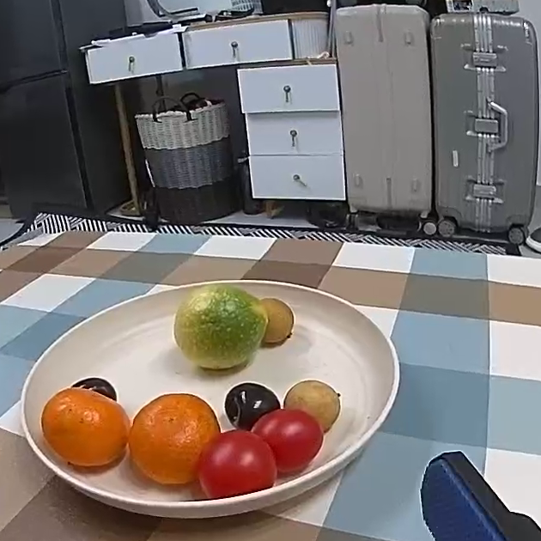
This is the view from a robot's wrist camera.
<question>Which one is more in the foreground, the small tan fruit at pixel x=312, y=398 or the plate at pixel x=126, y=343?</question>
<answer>the small tan fruit</answer>
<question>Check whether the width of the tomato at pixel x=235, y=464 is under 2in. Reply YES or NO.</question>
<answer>YES</answer>
